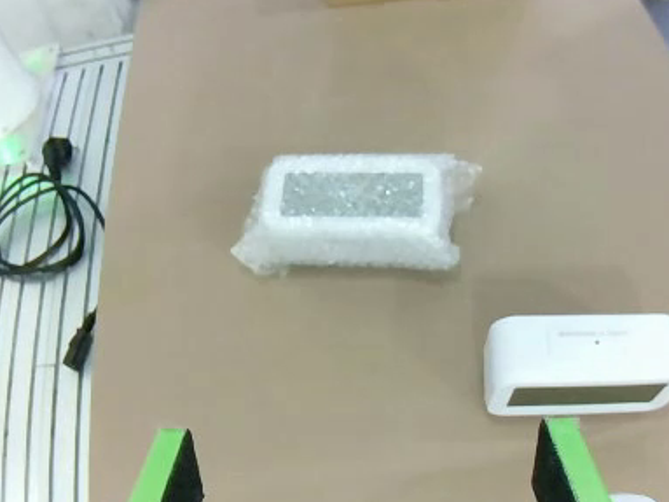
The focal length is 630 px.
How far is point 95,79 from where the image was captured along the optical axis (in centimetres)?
86.3

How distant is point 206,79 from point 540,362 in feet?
1.457

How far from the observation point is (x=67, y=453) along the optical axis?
58.9cm

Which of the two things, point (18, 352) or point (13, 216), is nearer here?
point (18, 352)

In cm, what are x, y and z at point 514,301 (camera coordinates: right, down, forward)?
(14.1, 4.0, 48.4)

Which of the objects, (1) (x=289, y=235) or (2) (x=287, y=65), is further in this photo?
(2) (x=287, y=65)

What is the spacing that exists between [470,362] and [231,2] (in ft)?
1.636

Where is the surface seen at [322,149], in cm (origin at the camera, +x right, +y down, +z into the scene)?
(-1.1, -9.2, 57.7)

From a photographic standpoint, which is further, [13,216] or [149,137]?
[13,216]

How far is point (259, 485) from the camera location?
43.1 cm

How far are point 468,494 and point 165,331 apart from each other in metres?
0.266

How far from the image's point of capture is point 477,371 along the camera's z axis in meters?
0.459

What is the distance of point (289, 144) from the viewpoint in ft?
1.920

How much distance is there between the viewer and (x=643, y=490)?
0.398 m

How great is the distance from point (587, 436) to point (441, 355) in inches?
4.95

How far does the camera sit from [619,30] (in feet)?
2.073

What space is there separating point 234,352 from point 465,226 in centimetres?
21.4

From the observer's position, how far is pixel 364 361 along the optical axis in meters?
0.472

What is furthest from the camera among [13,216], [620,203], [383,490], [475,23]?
[13,216]

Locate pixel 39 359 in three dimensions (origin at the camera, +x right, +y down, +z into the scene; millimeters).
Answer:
(-327, 118, 646)

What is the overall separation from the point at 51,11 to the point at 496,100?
1759 millimetres

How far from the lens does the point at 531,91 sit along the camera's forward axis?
23.32 inches

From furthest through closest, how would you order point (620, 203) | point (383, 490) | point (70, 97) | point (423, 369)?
1. point (70, 97)
2. point (620, 203)
3. point (423, 369)
4. point (383, 490)
